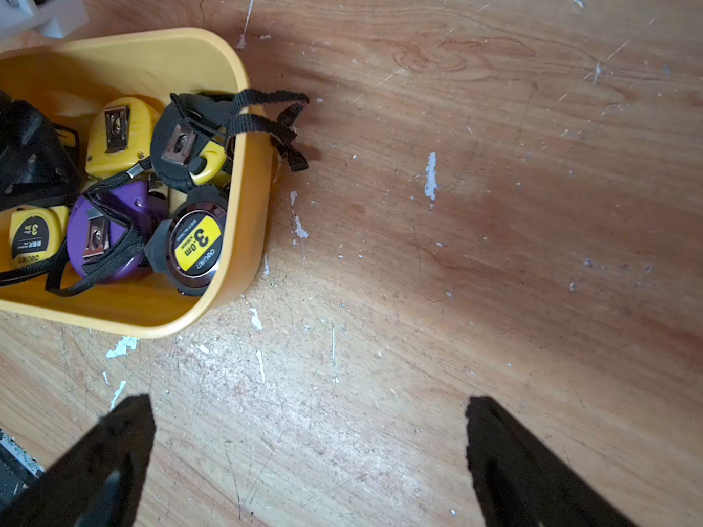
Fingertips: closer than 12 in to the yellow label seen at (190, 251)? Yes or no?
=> Yes
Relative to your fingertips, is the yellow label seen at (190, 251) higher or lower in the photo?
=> Higher
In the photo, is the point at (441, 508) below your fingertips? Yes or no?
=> Yes
